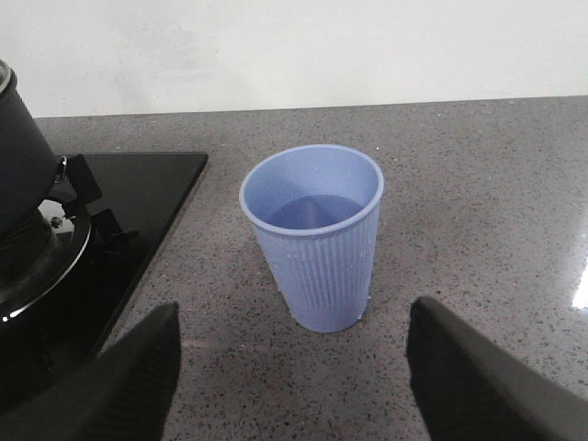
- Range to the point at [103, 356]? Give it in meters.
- 0.087m
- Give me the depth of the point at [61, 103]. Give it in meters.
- 0.618m
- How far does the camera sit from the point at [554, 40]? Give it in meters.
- 0.455m
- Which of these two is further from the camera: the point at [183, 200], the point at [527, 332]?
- the point at [183, 200]
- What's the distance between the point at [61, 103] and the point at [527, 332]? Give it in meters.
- 0.615m
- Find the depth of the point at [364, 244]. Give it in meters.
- 0.255m
